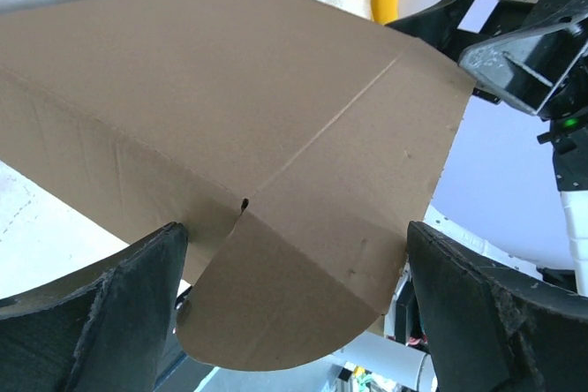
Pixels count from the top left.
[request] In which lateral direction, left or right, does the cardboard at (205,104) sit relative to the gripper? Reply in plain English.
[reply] Compared with the jaws, the cardboard at (205,104) is off to the left.
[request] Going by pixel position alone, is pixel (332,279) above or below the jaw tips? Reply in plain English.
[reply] Pixel (332,279) appears below the jaw tips in the picture.
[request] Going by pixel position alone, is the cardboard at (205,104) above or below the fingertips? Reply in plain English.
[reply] In the image, the cardboard at (205,104) is above the fingertips.
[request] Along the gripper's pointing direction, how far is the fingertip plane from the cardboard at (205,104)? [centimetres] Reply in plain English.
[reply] In the pointing direction, the distance still to close between the jaws and the cardboard at (205,104) is 5.7 cm.
